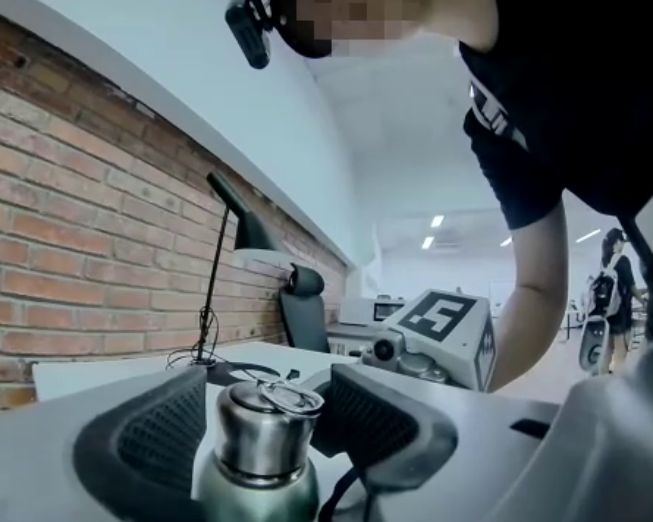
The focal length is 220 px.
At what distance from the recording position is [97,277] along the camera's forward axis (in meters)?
0.334

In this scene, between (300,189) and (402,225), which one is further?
(402,225)

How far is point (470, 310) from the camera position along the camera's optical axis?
0.183 metres

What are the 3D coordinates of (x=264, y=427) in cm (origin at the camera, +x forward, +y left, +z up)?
(8.2, 2.4, -7.5)

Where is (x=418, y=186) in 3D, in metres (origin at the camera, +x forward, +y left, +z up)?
(2.919, -1.269, 0.984)

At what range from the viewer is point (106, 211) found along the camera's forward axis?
357 millimetres

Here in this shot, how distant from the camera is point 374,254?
2948 mm

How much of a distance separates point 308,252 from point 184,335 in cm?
115.8

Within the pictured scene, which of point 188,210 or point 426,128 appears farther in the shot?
point 426,128

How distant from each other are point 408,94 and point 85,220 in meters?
2.857

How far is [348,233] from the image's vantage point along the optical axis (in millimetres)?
2367

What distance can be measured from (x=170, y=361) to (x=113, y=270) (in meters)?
0.285

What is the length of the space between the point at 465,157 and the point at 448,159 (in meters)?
0.269

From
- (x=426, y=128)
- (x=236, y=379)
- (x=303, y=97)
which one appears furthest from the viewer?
(x=426, y=128)

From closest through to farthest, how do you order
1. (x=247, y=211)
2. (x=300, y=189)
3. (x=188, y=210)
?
(x=247, y=211) → (x=188, y=210) → (x=300, y=189)

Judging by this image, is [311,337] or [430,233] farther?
[430,233]

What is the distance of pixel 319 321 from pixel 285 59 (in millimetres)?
1678

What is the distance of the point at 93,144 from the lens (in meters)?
0.306

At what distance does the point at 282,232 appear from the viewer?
4.140ft

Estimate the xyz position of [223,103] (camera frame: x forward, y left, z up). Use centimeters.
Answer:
(59.1, 31.7, 53.9)

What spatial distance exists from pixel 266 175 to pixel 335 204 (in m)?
1.106

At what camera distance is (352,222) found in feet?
8.591

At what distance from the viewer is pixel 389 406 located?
0.078m
